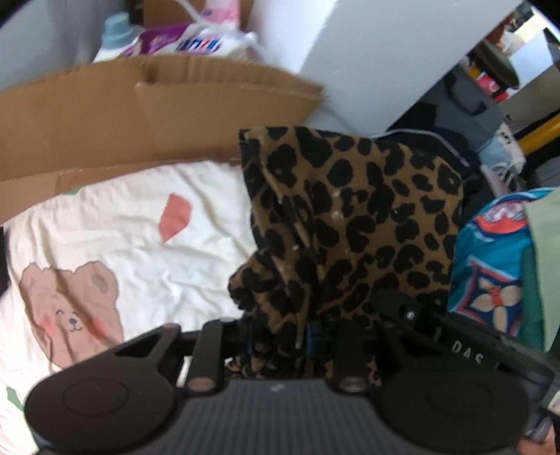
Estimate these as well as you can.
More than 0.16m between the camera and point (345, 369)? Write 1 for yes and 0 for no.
0
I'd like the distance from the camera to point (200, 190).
0.398m
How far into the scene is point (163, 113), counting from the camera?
0.286m
